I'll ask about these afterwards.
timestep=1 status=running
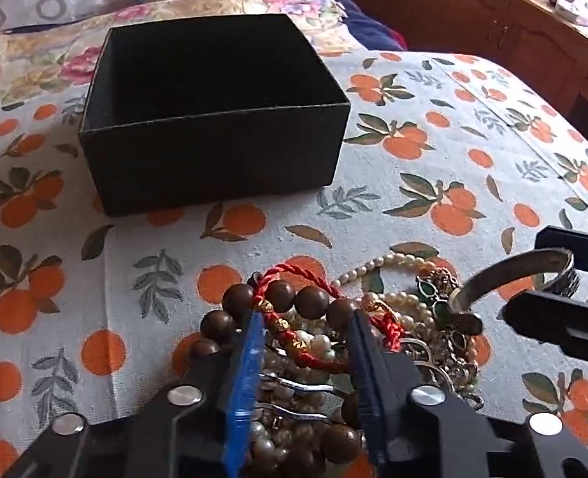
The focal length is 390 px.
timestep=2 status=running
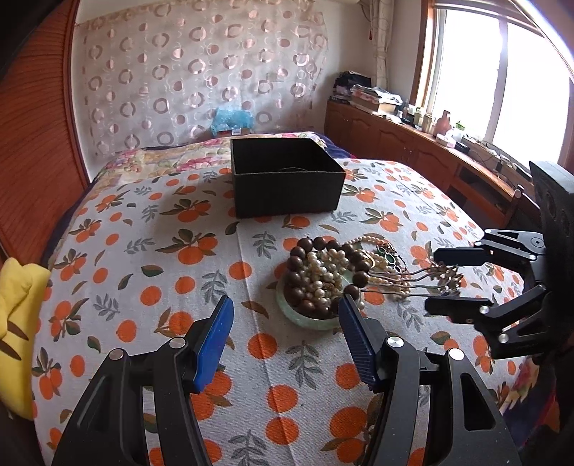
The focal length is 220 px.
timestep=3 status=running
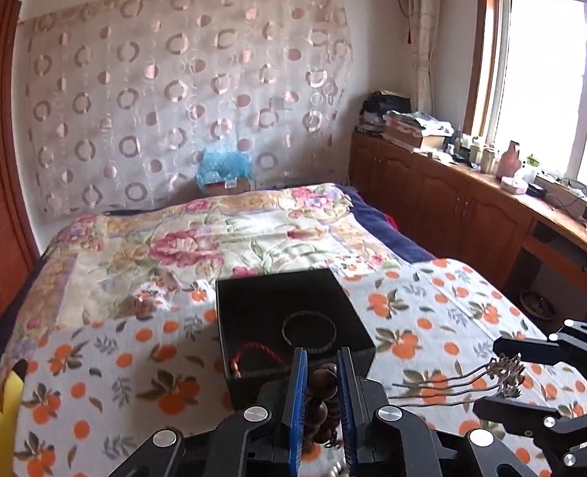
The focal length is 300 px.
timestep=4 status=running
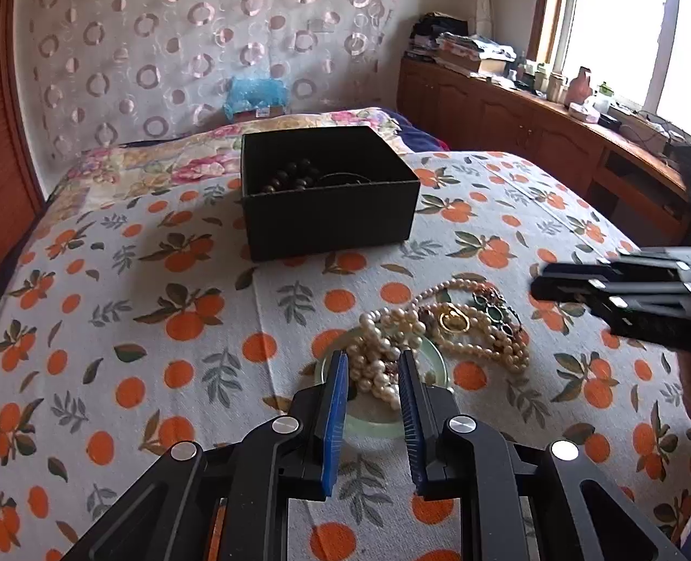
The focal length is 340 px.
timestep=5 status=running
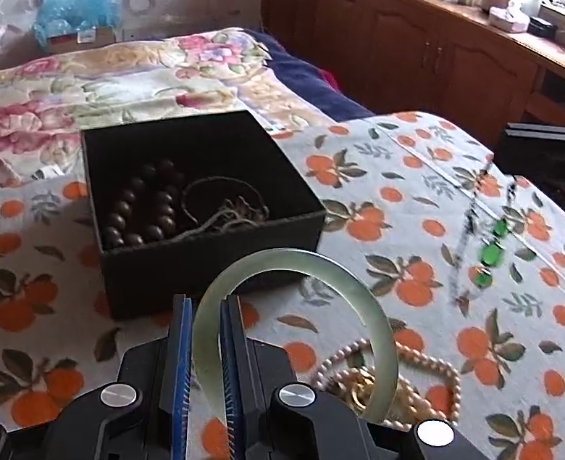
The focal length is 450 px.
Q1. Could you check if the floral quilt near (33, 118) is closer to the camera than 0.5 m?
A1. No

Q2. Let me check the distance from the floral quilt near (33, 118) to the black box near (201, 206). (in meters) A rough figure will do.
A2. 0.86

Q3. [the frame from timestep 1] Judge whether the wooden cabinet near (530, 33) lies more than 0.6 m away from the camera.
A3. Yes

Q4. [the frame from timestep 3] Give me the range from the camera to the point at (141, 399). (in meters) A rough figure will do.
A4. 0.23

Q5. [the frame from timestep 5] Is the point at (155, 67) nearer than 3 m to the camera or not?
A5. Yes

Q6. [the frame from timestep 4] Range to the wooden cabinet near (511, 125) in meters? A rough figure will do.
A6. 1.32

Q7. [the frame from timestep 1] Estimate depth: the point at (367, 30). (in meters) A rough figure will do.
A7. 1.11

